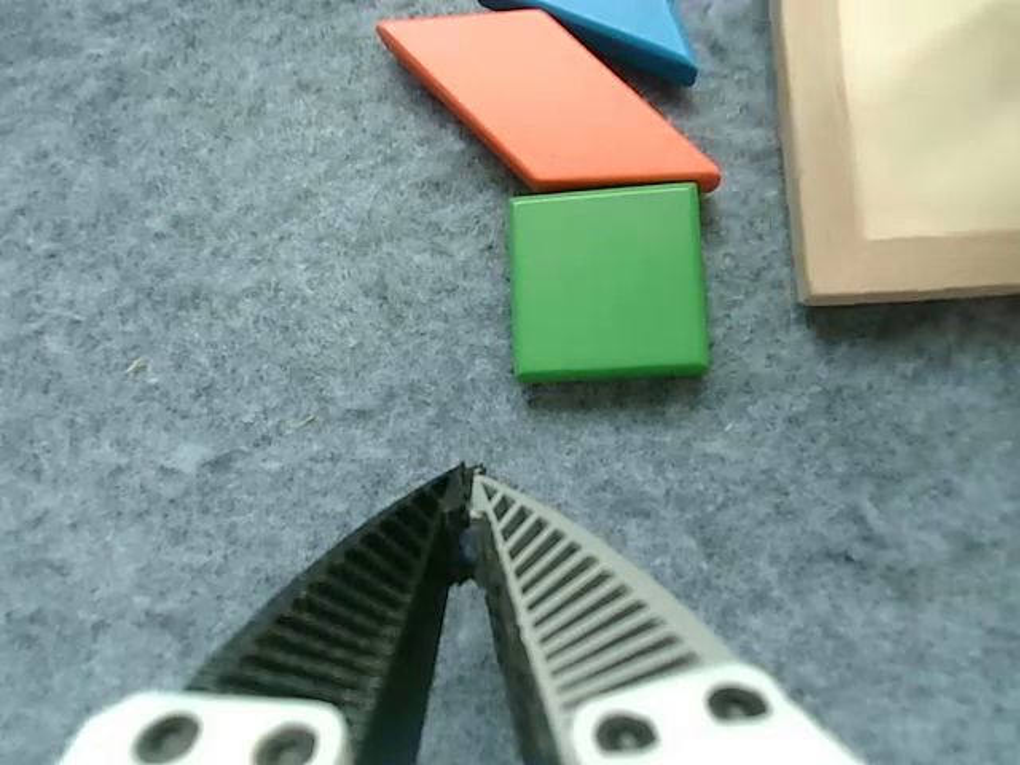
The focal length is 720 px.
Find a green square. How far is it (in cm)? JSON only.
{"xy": [608, 274], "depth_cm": 13.0}
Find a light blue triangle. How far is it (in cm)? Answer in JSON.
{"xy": [639, 32], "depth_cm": 13.5}
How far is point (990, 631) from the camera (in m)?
0.122
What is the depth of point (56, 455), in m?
0.154
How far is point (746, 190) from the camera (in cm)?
13.8
